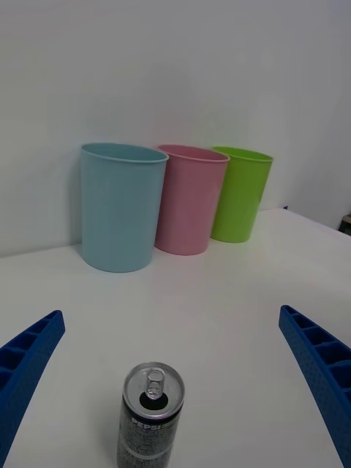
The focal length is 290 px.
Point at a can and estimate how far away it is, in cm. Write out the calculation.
Location: (151, 414)
Edges: (120, 413), (179, 419)
Span in the image = sqrt((179 - 120)^2 + (419 - 413)^2) = 59 px
True span: about 4.9 cm
Distance from the camera = focal length * true span / span in the image = 290 * 4.9 / 59 = 24.1 cm
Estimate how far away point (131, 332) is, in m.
0.425
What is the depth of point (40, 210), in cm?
56.8
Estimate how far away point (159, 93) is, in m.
0.615
